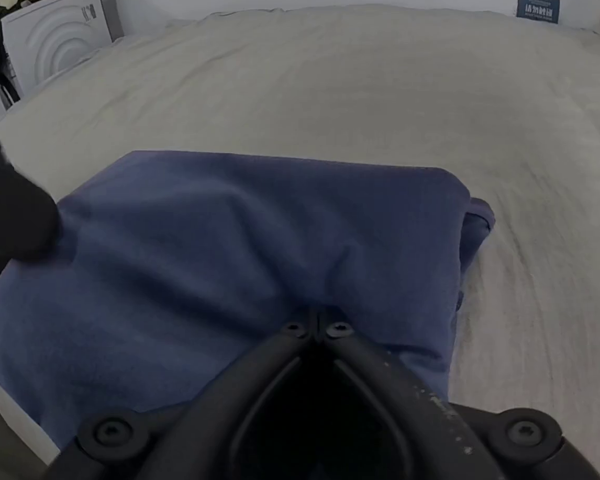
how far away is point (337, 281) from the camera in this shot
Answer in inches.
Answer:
4.1 in, roughly.
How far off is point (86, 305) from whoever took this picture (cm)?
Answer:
About 11.8 cm from the camera.
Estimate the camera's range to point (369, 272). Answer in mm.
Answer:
That's 103 mm.
